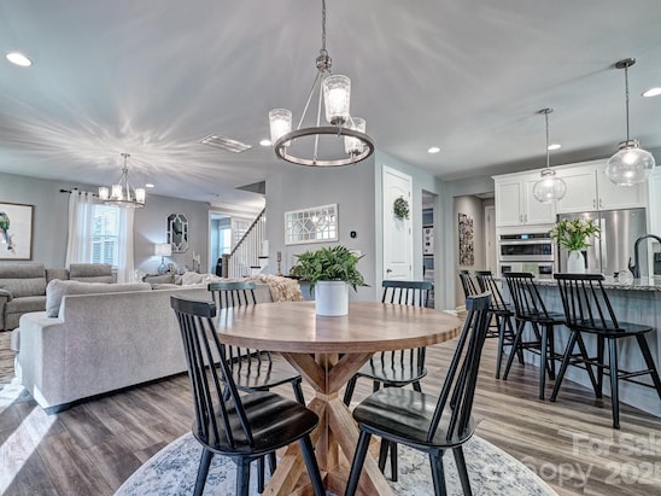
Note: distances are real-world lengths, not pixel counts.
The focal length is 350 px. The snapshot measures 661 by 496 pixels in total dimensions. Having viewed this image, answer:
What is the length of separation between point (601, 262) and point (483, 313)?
4968 mm

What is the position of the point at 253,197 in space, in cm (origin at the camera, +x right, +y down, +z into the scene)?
(-188, -123, 837)

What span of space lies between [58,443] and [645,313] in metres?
4.03

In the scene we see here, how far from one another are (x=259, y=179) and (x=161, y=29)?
13.8 feet

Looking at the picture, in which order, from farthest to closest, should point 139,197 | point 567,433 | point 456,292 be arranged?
1. point 456,292
2. point 139,197
3. point 567,433

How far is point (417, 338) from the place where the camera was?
4.00 feet

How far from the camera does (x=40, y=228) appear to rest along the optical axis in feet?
20.7

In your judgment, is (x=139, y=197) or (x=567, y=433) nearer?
(x=567, y=433)

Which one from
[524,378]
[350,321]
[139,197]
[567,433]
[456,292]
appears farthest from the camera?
[456,292]

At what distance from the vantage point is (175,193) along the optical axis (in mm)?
7766

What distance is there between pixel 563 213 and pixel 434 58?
3816mm

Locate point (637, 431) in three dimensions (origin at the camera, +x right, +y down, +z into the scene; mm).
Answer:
(1920, 1152, 2306)

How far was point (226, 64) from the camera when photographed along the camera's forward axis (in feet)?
8.92

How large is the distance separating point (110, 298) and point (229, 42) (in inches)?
83.7

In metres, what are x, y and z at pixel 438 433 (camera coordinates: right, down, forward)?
(0.36, 0.63, 1.20)

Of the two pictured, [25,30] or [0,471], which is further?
[25,30]

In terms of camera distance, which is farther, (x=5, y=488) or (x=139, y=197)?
(x=139, y=197)

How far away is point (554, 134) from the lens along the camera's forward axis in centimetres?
451

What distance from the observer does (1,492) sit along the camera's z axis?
60.2 inches

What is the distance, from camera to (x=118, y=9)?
2091mm

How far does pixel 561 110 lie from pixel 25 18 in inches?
184

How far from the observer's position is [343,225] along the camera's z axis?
208 inches

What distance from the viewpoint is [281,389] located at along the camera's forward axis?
116 inches
